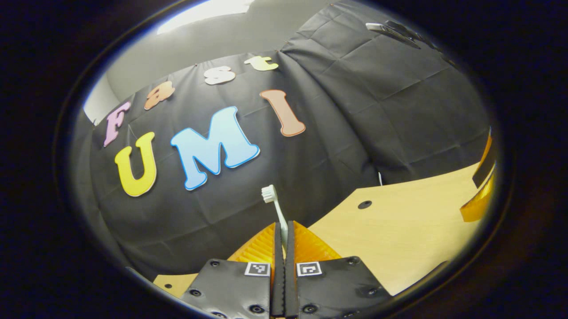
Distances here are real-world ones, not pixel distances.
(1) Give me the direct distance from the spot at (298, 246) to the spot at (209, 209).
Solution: 55 cm.
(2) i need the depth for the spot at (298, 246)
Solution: 8 cm.
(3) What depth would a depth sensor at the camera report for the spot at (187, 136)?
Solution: 55 cm.
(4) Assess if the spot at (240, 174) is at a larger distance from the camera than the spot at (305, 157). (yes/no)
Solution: No.
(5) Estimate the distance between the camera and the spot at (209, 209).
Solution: 50 cm.
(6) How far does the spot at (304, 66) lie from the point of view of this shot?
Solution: 97 cm.
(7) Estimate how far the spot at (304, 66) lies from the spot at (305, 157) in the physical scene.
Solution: 96 cm.
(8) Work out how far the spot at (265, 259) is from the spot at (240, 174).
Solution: 56 cm.
